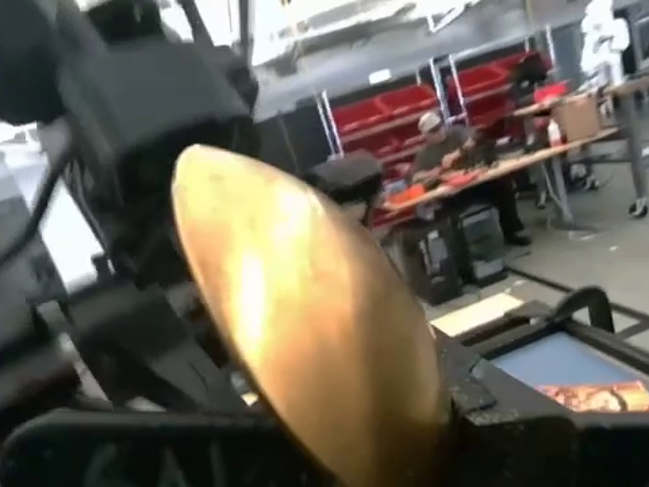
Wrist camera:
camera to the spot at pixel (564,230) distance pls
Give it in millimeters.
Roughly 3234mm from the viewpoint.
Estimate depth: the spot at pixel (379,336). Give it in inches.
That's 2.4in.
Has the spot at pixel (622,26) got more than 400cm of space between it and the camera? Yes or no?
No.
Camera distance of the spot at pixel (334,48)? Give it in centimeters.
It's 446.9cm away.
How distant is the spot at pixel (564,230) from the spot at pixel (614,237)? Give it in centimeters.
I get 41.9cm.
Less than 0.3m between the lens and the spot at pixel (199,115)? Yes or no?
Yes.
